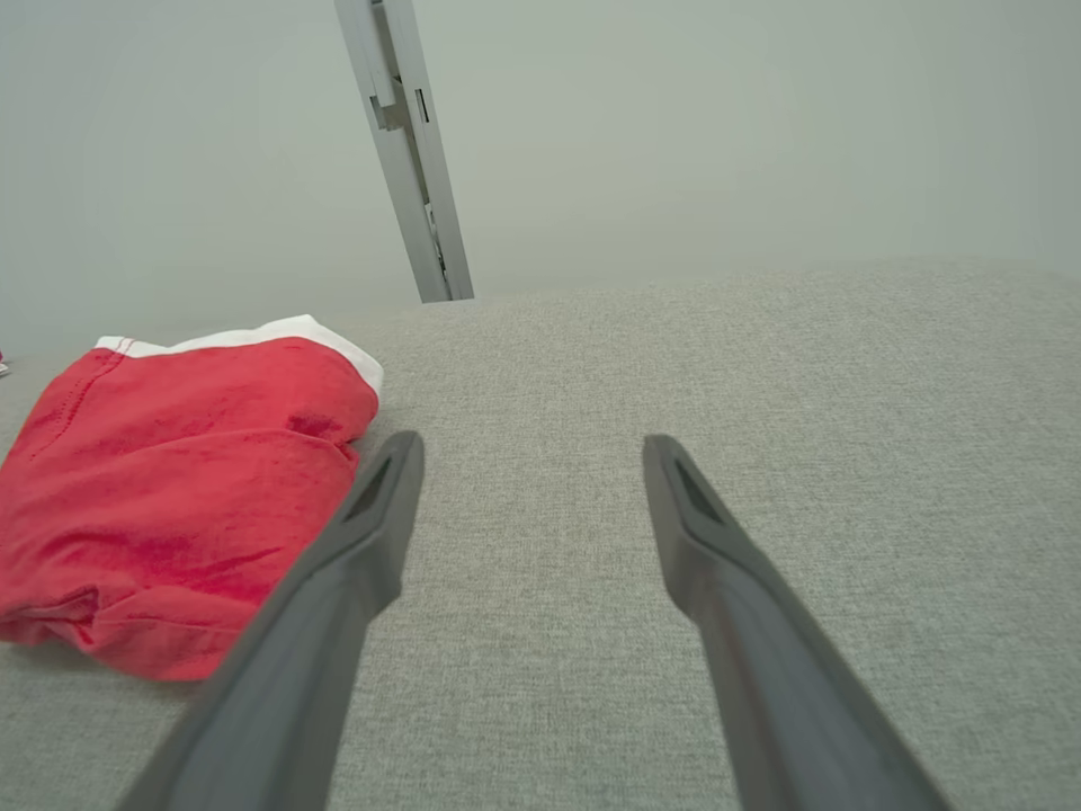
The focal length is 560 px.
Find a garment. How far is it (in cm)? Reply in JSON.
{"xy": [176, 480], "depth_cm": 21.2}
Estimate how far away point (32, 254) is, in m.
0.79
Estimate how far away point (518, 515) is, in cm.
23.6
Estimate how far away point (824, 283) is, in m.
0.38
